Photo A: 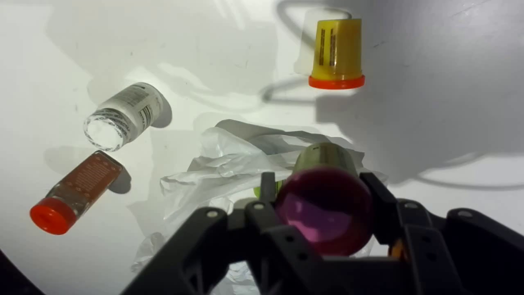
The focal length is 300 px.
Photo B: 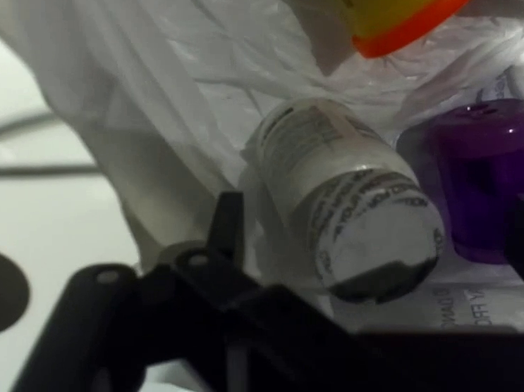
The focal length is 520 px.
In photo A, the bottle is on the left.
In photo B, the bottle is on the right.
